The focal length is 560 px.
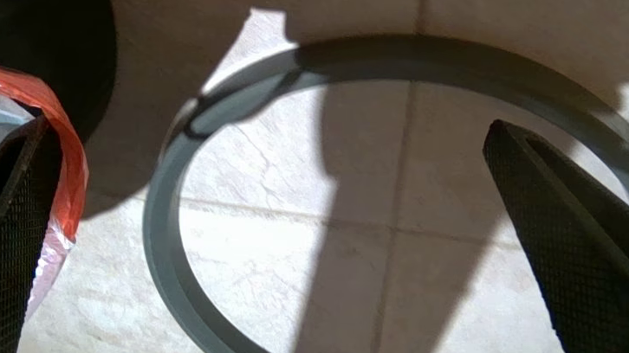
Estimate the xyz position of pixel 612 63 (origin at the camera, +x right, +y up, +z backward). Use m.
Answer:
(0.108, 0.042, -0.221)

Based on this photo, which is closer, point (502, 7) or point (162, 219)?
point (502, 7)

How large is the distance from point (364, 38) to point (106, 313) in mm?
275

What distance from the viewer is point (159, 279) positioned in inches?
13.26

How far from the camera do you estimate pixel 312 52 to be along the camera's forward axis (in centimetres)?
23.8

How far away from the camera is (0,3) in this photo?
0.23 metres

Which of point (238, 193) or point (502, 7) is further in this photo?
point (238, 193)

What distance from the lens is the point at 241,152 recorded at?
278 mm

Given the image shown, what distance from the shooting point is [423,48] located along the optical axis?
0.23 metres

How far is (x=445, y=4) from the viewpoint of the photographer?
0.22 metres

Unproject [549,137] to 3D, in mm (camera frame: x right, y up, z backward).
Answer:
(94, 16, -242)

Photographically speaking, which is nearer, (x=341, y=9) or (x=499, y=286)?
(x=341, y=9)

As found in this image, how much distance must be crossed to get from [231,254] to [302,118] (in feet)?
0.35

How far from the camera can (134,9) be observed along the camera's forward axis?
0.797 feet

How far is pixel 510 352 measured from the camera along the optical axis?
0.33 metres

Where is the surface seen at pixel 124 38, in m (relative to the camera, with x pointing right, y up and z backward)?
(-0.091, 0.066, -0.253)

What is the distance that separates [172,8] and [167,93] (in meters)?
0.04

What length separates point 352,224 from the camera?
293 mm

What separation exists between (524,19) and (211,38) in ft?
0.42

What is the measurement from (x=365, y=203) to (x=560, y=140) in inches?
3.53

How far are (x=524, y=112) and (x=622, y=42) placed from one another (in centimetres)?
4.1
